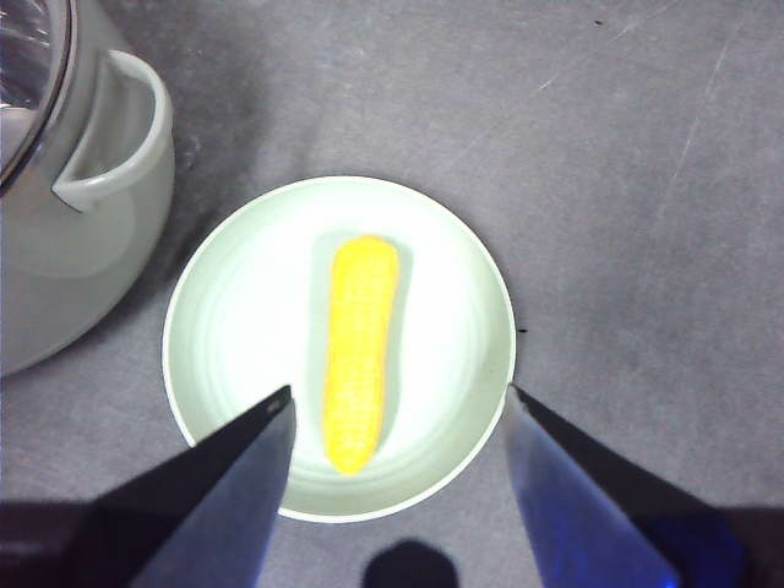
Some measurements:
Operator: Tell me which is closer to the gripper: the smooth yellow corn at (x=365, y=260) or the lid at (x=33, y=25).
Robot: The smooth yellow corn
